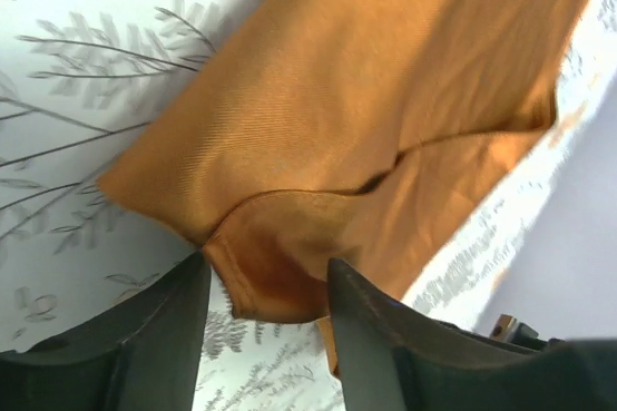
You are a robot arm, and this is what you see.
(1) Would lining up on the cloth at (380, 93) mean heading right? Return a boolean.
Solution: True
(2) How far ahead of your fingertips is the cloth, counting only the way the gripper faces (cm)?
Solution: Approximately 5.1 centimeters
